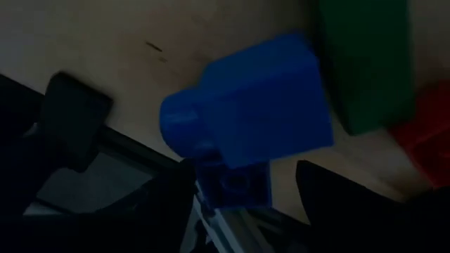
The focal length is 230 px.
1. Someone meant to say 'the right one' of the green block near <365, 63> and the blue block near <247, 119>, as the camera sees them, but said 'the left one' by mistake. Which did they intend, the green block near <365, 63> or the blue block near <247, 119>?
the green block
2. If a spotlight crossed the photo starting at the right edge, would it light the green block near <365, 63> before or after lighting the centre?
before
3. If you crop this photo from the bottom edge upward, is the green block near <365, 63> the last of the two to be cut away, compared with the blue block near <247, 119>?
yes
